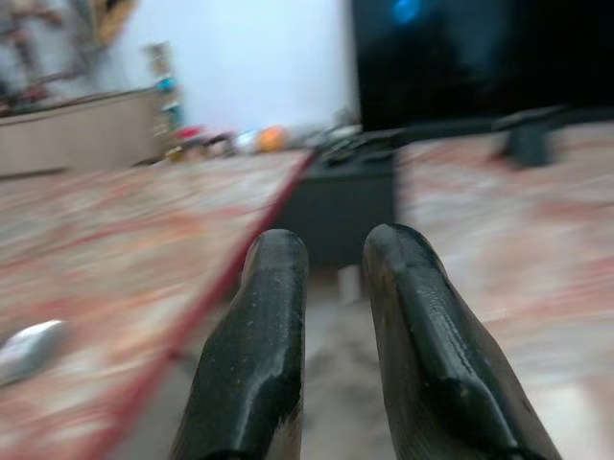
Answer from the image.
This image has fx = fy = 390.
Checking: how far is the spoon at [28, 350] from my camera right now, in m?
Roughly 0.359 meters

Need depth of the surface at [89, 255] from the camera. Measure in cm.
Roughly 57.6 centimeters

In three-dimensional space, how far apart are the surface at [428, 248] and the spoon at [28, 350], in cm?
Roughly 41.1 centimeters

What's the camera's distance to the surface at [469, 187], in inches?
Roughly 23.1 inches

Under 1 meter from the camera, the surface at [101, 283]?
Yes

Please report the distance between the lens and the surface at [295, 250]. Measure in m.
Roughly 0.091 meters

